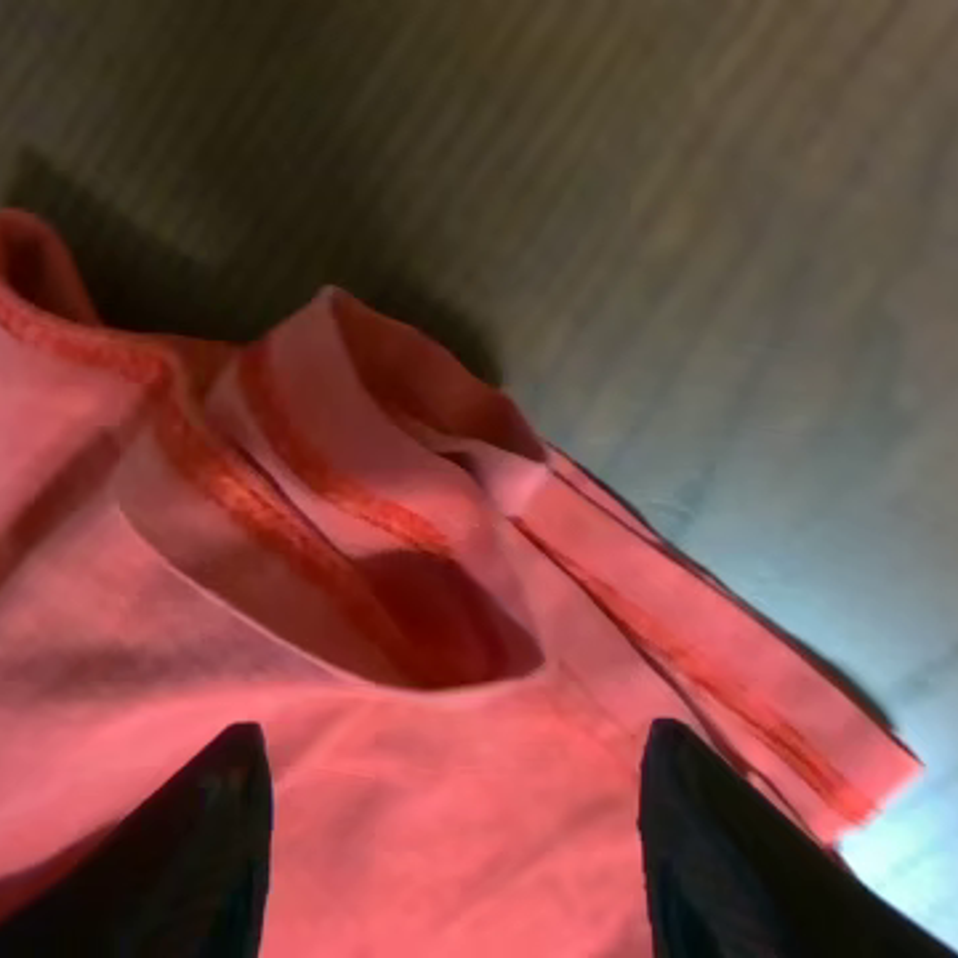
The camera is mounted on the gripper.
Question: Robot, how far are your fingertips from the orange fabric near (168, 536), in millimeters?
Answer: approximately 86mm

